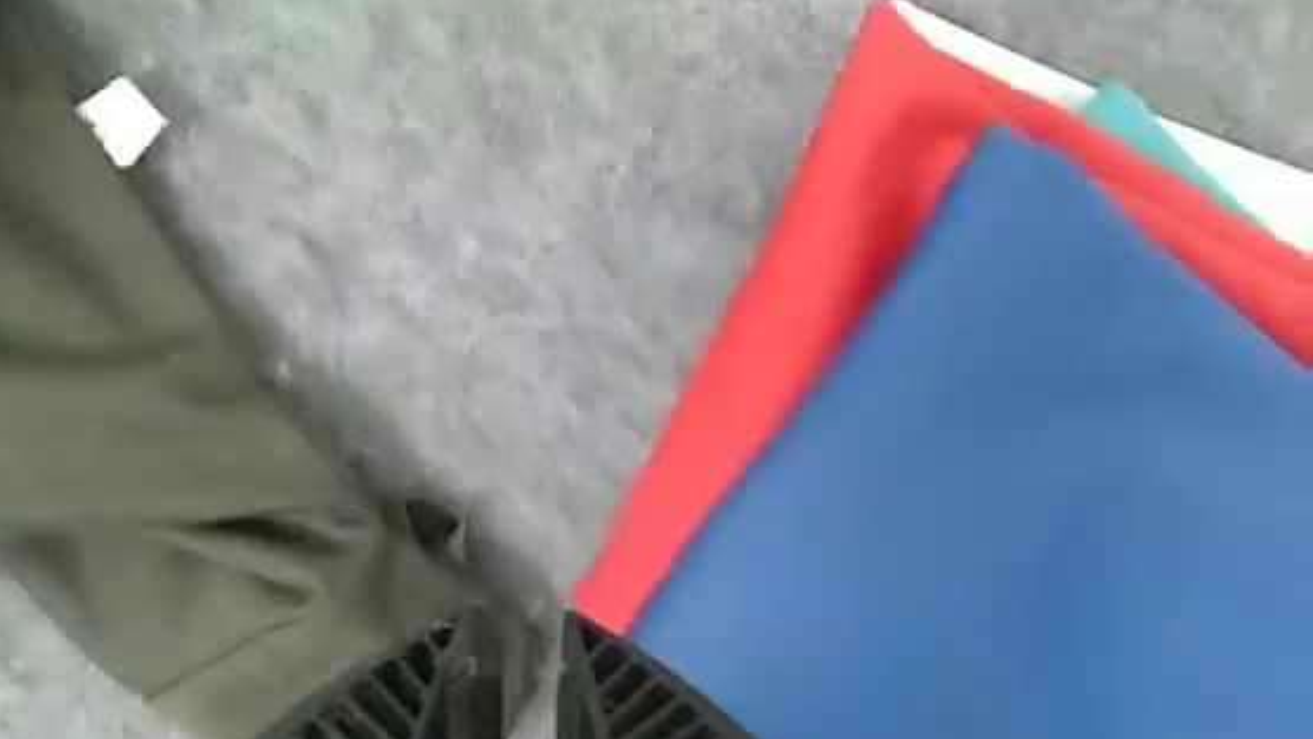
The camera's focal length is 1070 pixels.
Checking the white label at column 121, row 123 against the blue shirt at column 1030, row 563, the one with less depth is the blue shirt.
